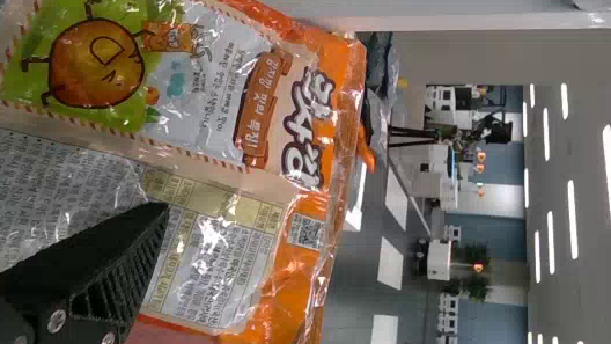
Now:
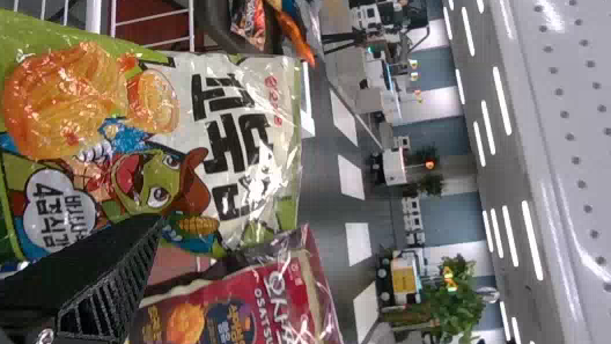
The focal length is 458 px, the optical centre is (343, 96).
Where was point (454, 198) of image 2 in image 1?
[497, 308]
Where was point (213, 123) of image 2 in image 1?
out of view
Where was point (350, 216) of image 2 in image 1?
[380, 306]
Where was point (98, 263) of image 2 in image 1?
on the gripper
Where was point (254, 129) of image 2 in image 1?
out of view
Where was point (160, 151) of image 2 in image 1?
out of view
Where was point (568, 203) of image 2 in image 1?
out of view
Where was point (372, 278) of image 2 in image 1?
out of view
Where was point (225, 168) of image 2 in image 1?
out of view
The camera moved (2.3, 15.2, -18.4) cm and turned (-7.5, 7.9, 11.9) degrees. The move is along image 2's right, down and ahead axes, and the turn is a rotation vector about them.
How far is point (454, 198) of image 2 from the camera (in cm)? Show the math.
In image 1: (497, 308)
Lens distortion: small
Without the rotation = (497, 308) rotated by (7.5, -7.9, -11.9) degrees = (455, 206)
Shift in y = 206 - 198 = 8 px, too small to triangulate
Depth ≈ 752.2 cm
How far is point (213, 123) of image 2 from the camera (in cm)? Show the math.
In image 1: out of view, so can't triangulate
Depth ≈ 31.4 cm
